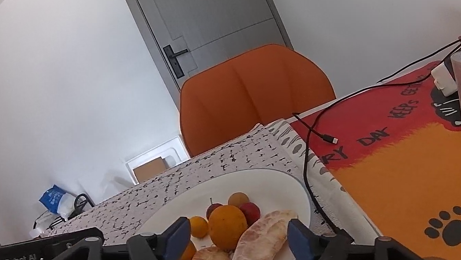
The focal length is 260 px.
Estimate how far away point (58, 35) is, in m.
1.340
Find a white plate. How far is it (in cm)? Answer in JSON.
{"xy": [273, 189], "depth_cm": 26.2}
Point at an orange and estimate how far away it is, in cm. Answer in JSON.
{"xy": [227, 223], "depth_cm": 23.0}
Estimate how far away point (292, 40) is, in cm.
151.4
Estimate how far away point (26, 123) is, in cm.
151.9
